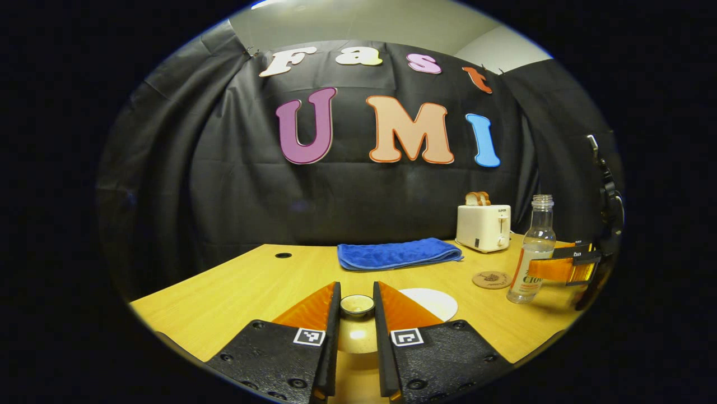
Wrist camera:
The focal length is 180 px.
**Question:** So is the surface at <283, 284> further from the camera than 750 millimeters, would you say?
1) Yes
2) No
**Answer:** 2

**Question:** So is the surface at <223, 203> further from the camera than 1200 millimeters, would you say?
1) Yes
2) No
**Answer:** 2

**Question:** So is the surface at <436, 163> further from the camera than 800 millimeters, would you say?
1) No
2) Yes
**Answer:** 1

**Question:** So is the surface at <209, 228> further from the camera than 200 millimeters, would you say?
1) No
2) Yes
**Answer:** 2

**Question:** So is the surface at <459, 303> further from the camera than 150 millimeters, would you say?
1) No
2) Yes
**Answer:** 2

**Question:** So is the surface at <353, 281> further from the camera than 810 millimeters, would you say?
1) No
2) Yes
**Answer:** 1

